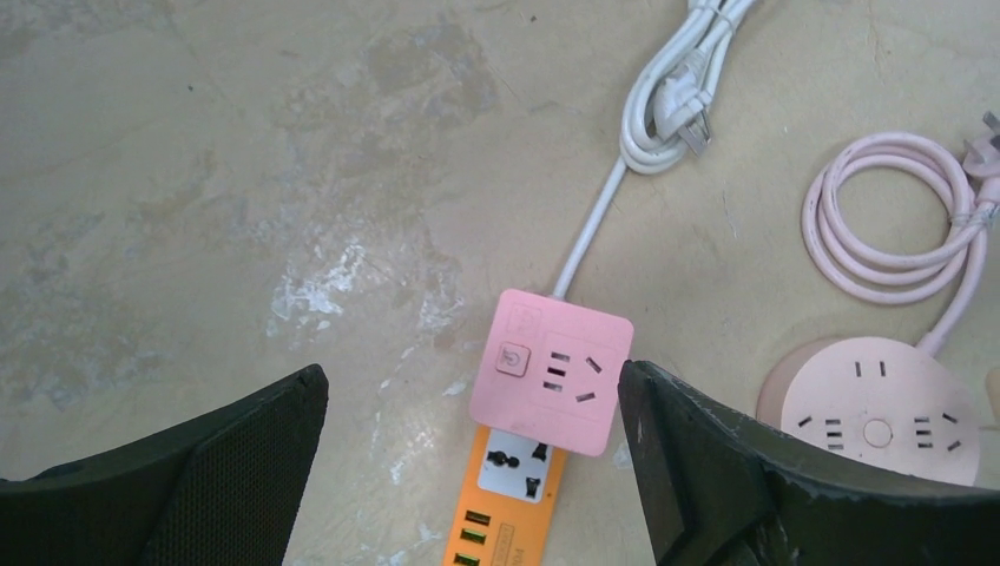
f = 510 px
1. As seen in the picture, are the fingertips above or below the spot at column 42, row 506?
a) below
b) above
b
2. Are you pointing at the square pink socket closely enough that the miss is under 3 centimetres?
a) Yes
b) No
b
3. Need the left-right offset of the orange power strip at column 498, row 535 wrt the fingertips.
right by 0.3 centimetres
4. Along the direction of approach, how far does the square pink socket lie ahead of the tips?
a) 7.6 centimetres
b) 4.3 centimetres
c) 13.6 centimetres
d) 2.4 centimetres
b
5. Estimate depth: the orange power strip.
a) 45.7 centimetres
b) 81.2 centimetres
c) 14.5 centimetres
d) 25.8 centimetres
d
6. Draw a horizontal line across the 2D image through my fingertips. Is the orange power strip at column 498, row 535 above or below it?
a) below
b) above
a
